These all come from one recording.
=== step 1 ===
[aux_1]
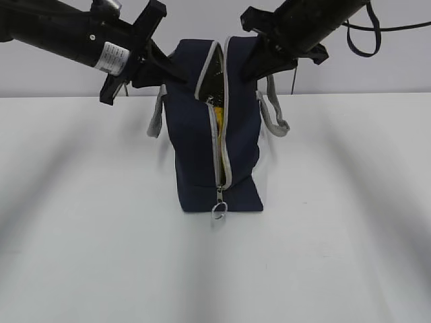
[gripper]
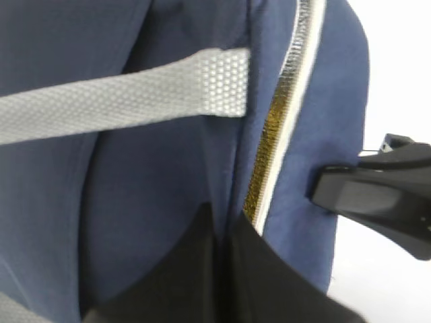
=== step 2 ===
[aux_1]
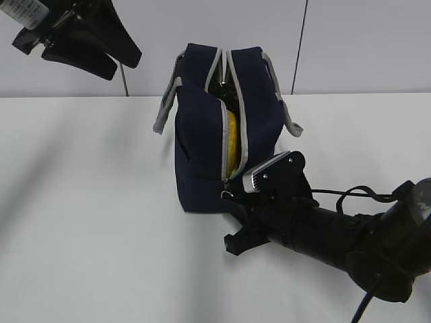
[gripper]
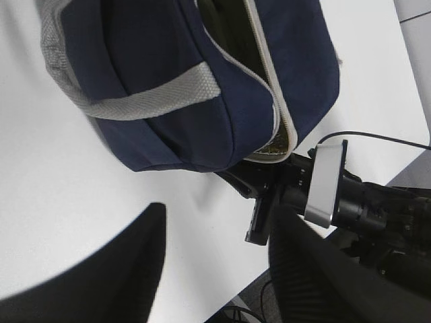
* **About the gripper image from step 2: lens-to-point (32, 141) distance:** 33.6 cm
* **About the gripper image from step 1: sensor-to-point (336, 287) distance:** 76.2 cm
